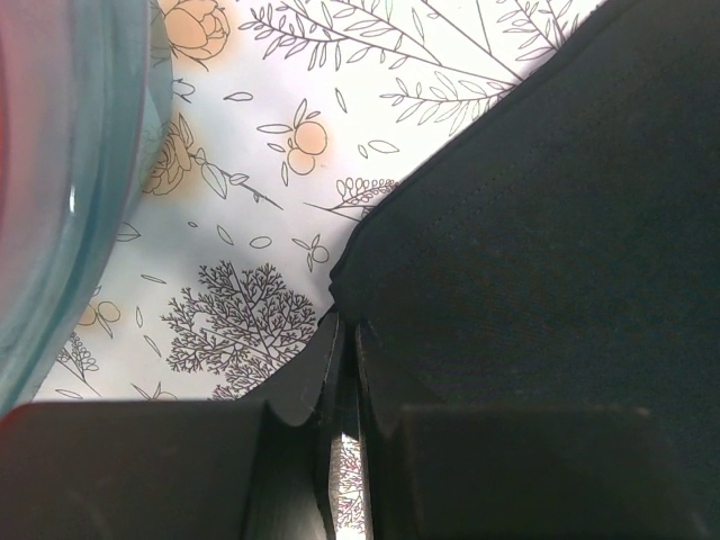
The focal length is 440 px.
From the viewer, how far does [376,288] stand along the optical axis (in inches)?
5.86

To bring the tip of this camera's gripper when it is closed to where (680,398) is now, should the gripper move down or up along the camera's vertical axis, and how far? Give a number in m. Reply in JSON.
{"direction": "down", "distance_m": 0.027}

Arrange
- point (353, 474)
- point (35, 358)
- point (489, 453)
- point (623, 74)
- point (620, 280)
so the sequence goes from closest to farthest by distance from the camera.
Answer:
point (489, 453) < point (35, 358) < point (623, 74) < point (620, 280) < point (353, 474)

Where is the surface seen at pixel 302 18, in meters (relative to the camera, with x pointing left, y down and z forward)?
(0.014, -0.071, 0.122)

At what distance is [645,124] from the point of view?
127mm

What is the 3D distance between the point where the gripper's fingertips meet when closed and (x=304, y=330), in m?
0.02

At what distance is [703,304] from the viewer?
143 mm

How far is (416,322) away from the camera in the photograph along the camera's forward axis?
0.15m

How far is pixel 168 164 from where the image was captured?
0.456 feet

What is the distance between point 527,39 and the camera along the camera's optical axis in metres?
0.12

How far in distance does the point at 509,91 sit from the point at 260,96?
72 millimetres

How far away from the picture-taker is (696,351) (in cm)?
14.9

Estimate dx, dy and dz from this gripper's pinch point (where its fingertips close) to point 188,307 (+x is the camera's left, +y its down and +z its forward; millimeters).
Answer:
(56, -6, 7)

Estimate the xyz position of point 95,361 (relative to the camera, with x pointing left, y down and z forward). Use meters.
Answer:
(0.098, 0.033, 0.167)

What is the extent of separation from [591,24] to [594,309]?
0.284ft

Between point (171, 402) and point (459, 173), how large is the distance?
0.386 ft

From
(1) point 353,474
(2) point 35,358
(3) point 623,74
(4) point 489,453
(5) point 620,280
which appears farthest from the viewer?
(1) point 353,474

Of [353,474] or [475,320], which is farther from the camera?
[353,474]

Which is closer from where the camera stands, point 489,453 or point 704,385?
point 489,453

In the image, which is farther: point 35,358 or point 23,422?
point 35,358

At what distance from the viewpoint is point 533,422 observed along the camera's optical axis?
0.107 feet

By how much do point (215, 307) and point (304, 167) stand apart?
59mm

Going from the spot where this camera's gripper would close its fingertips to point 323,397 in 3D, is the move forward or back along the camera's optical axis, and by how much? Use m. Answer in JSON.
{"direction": "back", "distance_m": 0.058}

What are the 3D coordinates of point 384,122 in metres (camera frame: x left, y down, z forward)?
(-0.010, -0.045, 0.130)

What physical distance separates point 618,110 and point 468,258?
60 millimetres

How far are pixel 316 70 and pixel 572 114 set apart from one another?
0.07 m

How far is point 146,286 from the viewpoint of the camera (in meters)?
0.15
